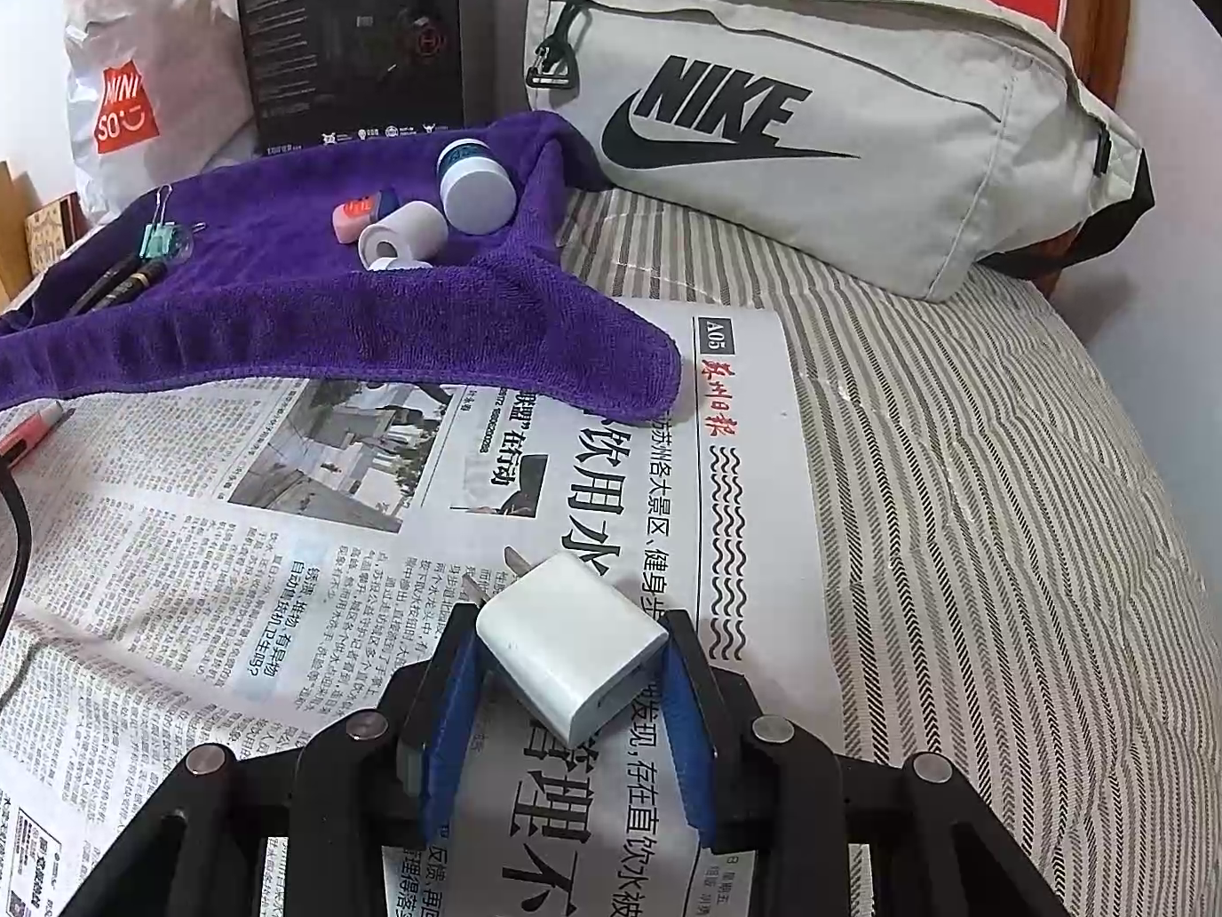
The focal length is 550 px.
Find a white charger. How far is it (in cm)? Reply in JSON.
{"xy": [571, 644], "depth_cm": 10.0}
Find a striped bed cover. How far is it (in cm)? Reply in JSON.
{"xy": [1020, 612], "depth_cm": 12.6}
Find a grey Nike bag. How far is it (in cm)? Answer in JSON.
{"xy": [837, 99], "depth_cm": 19.4}
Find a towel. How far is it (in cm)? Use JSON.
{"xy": [265, 296], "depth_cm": 16.1}
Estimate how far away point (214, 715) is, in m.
0.10
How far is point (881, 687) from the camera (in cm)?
11.4
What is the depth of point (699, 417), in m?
0.17
